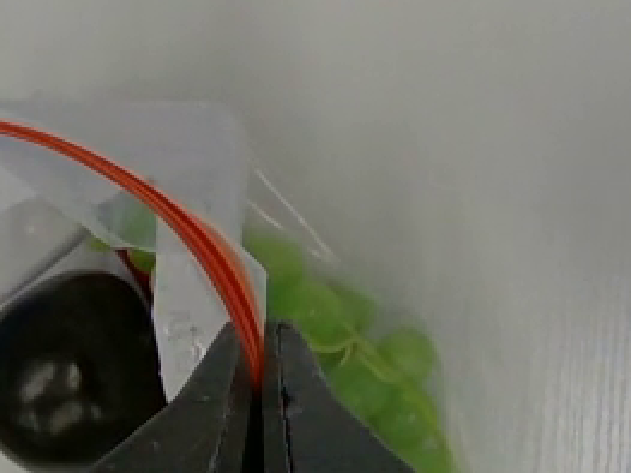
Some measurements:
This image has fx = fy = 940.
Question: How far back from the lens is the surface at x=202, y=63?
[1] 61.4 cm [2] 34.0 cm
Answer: 2

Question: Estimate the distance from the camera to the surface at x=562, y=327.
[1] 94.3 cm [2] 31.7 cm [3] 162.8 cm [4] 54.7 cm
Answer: 2

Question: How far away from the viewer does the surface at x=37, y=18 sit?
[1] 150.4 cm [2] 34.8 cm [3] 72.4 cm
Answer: 2

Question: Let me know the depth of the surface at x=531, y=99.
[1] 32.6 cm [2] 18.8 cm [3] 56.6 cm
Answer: 1

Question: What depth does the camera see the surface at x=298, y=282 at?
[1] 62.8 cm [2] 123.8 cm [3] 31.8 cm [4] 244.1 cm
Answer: 3

